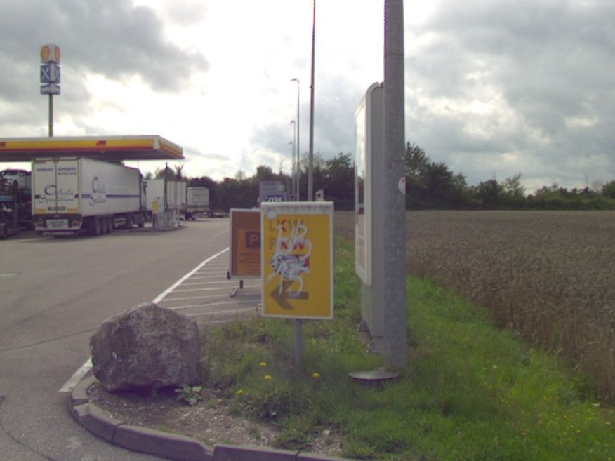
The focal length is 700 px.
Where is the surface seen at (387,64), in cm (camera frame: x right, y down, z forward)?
(64, -133, 584)

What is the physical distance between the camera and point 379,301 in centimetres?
814

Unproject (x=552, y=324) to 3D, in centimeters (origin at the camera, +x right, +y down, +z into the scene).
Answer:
(263, 99, 827)

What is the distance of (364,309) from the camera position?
7545 mm

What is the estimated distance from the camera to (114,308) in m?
10.5

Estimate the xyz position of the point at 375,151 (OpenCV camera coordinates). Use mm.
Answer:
(641, -759, 7045)

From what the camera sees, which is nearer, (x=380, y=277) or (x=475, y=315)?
(x=380, y=277)

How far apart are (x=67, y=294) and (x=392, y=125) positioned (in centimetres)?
823

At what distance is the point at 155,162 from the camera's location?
51.3 m

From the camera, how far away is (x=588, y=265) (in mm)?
12188

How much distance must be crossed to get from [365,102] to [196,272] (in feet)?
33.8

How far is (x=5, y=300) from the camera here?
11.2 metres

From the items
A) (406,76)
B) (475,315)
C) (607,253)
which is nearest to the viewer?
(406,76)

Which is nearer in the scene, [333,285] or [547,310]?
[333,285]

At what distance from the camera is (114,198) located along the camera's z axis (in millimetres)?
39853

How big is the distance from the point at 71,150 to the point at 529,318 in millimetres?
37391

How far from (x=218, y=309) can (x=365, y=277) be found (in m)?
3.74

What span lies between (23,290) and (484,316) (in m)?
8.28

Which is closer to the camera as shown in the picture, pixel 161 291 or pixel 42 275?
pixel 161 291

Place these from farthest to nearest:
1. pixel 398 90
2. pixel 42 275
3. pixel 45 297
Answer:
pixel 42 275 > pixel 45 297 > pixel 398 90

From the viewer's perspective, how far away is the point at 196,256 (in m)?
22.2

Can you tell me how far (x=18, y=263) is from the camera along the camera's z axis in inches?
738

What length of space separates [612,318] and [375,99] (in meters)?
3.13
